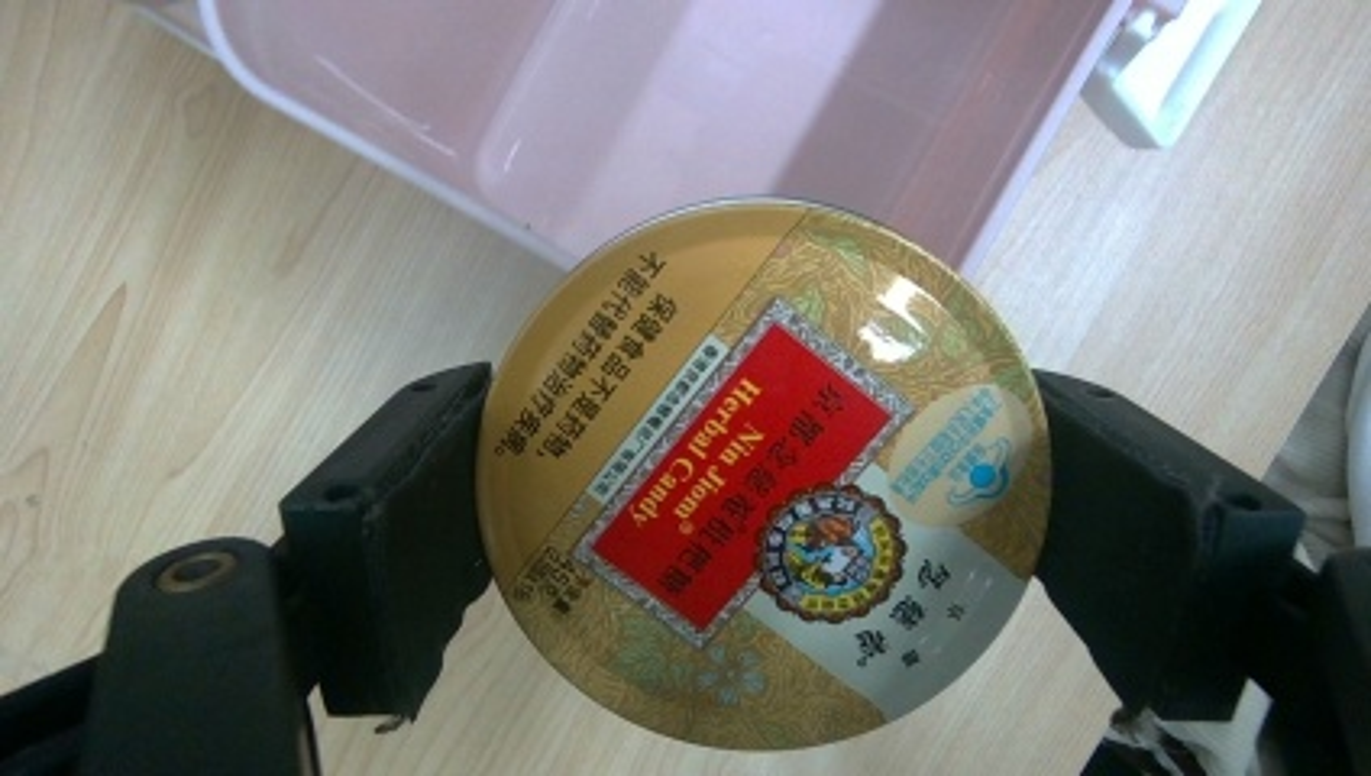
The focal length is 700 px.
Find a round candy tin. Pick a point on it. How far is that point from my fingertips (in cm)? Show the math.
Where the fingertips would meet: at (745, 435), depth ≈ 11.4 cm
Round candy tin: at (764, 463), depth ≈ 8.1 cm
Ahead = object depth - fingertip depth = 8.1 - 11.4 = -3.3 cm
Right of the fingertips ≈ 0.0 cm
Down from the fingertips ≈ 0.1 cm
Straight-line distance = √(ahead² + right² + down²) = √((-3.3)² + 0.0² + 0.1²) = 3.3 cm
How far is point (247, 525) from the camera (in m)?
0.271
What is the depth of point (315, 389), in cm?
26.7
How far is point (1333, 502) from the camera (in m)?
0.288
